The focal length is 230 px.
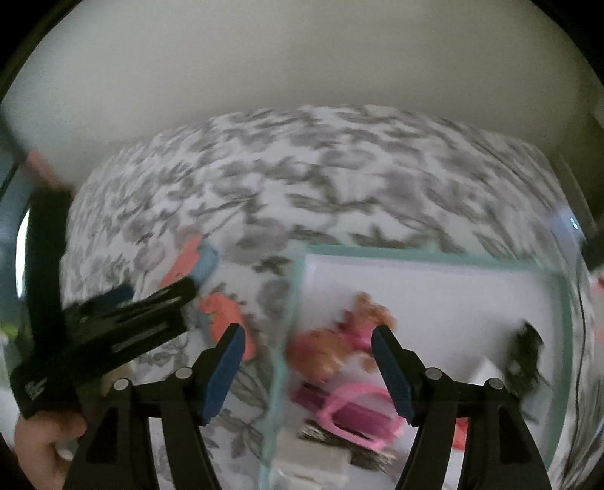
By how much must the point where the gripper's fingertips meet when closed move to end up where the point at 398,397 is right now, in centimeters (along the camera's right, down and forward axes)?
(3.4, 1.4, -5.5)

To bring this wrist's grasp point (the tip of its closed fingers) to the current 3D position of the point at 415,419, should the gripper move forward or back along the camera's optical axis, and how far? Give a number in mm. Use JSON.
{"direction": "back", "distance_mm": 69}

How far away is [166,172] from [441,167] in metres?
0.44

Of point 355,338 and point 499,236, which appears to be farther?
point 499,236

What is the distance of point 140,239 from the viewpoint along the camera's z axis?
28.3 cm

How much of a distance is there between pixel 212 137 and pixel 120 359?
403 millimetres

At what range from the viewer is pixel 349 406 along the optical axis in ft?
0.50

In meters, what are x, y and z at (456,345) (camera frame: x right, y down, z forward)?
(0.129, 0.069, 0.161)

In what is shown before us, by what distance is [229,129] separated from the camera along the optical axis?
35.6 cm

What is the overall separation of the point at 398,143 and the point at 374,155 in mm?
48

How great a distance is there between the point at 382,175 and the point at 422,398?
9.48 inches

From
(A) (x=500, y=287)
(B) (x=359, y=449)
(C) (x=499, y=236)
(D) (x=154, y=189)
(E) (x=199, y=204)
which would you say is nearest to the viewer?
(B) (x=359, y=449)

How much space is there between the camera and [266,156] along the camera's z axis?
29.7 cm

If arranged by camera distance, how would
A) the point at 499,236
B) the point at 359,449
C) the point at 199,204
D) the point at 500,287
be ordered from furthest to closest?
the point at 199,204, the point at 499,236, the point at 500,287, the point at 359,449

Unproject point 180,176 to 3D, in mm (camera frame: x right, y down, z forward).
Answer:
(-208, -147, 324)

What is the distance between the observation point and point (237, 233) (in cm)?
24.9

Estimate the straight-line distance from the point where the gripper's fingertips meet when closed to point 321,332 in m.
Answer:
0.04

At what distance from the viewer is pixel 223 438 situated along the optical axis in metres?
0.16

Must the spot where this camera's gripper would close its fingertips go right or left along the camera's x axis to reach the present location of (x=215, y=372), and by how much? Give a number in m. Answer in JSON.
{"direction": "left", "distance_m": 0.035}

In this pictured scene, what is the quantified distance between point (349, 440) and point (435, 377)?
0.11 meters

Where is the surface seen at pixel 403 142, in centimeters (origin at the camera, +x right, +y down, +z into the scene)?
(13.4, -17.0, 26.9)

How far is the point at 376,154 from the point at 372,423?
293 mm

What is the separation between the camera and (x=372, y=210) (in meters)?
0.23

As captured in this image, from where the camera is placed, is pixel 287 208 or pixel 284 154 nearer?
pixel 287 208

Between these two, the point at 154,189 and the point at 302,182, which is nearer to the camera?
the point at 302,182

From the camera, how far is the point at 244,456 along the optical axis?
0.503 ft

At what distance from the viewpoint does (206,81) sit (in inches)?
13.49
